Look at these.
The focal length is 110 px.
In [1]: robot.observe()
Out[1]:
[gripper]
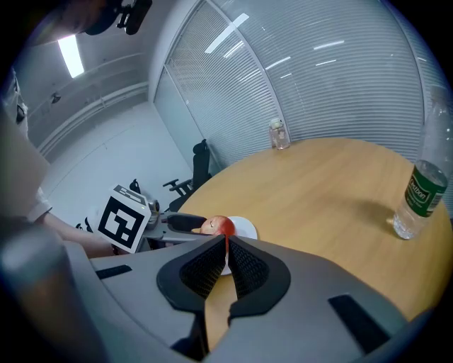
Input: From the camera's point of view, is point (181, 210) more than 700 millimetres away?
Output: no
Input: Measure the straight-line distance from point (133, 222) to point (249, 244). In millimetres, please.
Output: Somewhere around 137 millimetres.
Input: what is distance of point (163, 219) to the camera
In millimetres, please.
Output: Roughly 182 millimetres.
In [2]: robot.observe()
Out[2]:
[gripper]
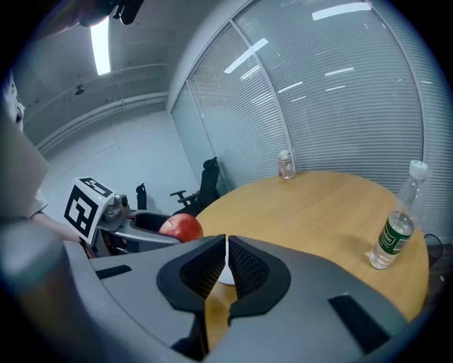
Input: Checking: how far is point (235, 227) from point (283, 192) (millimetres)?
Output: 306 millimetres
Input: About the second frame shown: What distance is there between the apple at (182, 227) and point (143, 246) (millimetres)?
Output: Straight line: 62 millimetres.
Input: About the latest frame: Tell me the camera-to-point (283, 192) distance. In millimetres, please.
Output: About 520 millimetres.
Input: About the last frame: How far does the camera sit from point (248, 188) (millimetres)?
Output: I'd say 746 millimetres.
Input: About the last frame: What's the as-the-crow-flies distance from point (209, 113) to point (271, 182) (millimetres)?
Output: My estimate is 1201 millimetres.
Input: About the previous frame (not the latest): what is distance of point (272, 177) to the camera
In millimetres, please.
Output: 383 millimetres, roughly.
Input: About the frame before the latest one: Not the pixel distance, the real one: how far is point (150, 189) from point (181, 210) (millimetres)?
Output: 2071 millimetres or so.
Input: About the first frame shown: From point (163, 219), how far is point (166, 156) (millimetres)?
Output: 2348 millimetres or so.
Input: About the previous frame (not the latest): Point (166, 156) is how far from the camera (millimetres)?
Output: About 2106 millimetres from the camera.
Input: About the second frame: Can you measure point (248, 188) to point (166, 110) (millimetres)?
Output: roughly 2708 millimetres
